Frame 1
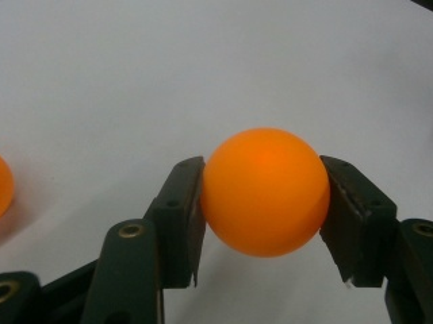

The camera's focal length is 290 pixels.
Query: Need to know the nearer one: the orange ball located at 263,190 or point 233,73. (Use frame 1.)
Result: Going with the orange ball located at 263,190.
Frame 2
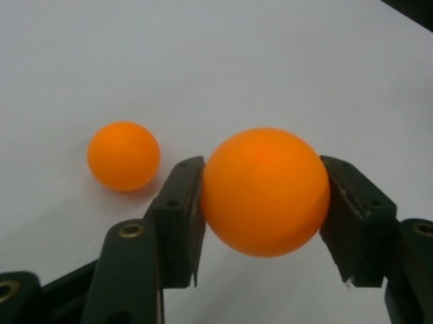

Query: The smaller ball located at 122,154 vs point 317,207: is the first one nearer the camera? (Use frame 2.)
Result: no
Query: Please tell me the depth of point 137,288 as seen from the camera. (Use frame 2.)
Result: I'd estimate 5.3 cm.
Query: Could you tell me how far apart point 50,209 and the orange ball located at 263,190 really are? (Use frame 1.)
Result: 11.7 cm
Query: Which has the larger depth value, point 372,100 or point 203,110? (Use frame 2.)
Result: Point 372,100 is farther.
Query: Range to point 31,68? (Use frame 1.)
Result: Roughly 18.8 cm from the viewpoint.
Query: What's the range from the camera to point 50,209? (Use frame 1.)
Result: I'd say 14.1 cm.
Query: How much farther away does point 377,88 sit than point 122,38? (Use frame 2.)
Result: by 3.9 cm
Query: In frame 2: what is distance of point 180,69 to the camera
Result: 25.1 cm.
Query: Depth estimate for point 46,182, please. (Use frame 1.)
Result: Close to 14.8 cm.
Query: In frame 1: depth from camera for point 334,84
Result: Somewhere near 23.1 cm.
